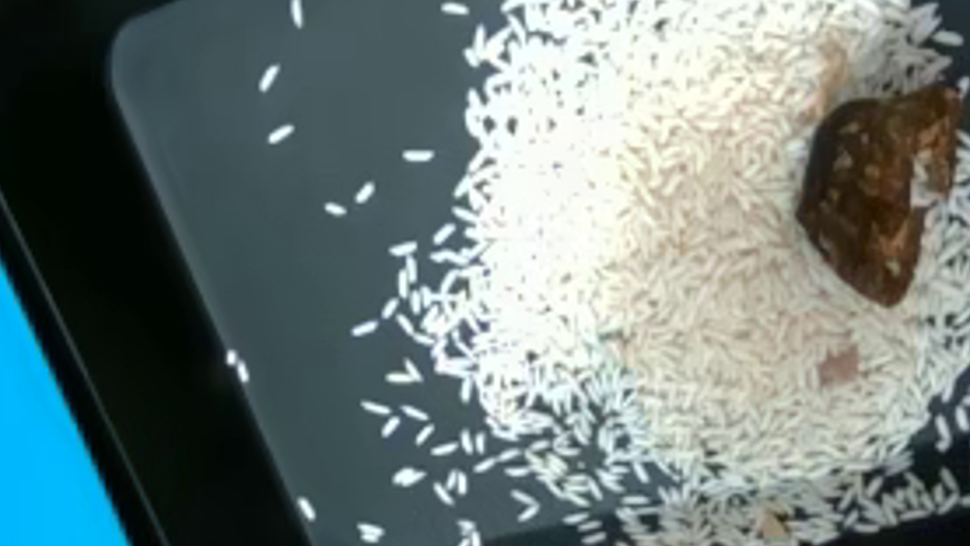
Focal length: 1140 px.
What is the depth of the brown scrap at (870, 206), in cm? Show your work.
Actual span ≈ 3.9 cm
Endpoints: (851, 284), (900, 91)
Span in pixels = √((900 - 851)² + (284 - 91)²) = 199 px
Distance from the camera = focal length × actual span / span in pixels = 1140 × 3.9 / 199 = 22.3 cm
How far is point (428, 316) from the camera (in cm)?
27.0
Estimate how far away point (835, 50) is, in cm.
23.1
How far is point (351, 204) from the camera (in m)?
0.263
